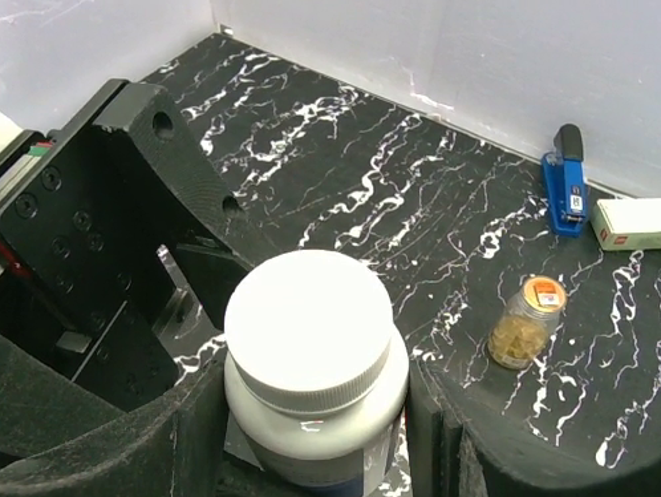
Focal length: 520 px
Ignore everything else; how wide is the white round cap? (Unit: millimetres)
38 millimeters
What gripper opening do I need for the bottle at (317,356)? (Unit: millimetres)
47 millimeters
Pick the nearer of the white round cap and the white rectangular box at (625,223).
the white round cap
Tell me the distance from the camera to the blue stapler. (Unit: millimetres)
655 millimeters
